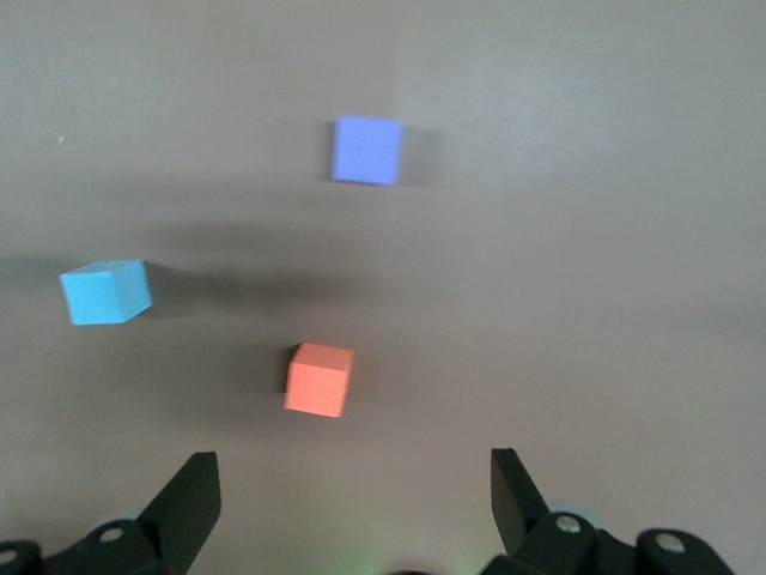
<question>Quick one, camera's view: which side of the orange block seen at 320,368 is farther from the gripper, left or right?
[A] left [B] right</question>
<answer>A</answer>
<question>To pan the camera from the orange block seen at 320,368 toward the blue block seen at 104,292, which way should it not turn, right or left?
[A] right [B] left</question>
<answer>A</answer>
<question>If someone wants to set a spoon beside the blue block seen at 104,292 on the side opposite the gripper, which side, left or right, in the camera's view should they use?
[A] right [B] left</question>
<answer>B</answer>
